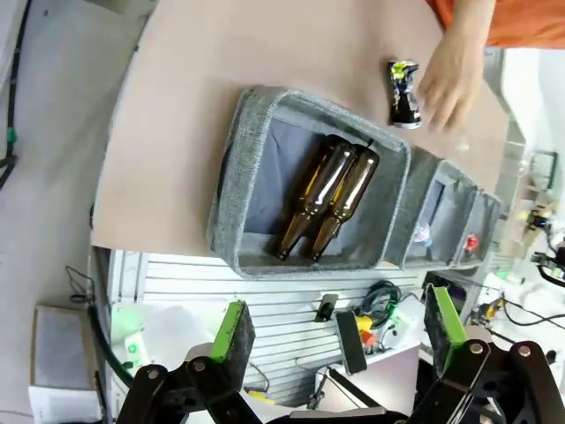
Q: What's the camera depth reading for the surface at 188,212?
A: It's about 40.5cm away.
Q: Check which of the surface at 383,321 and the surface at 170,180 is farther from the camera.
A: It would be the surface at 383,321.
Q: The surface at 124,187 or the surface at 455,359: which one is nearer the camera?
A: Should be the surface at 455,359.
Q: I need to know which of the surface at 373,387 and the surface at 167,157 is farther from the camera.
A: I think the surface at 373,387.
Q: Roughly how far is the surface at 383,321 from the surface at 373,387 in the actual scene?
A: They're about 25.5cm apart.
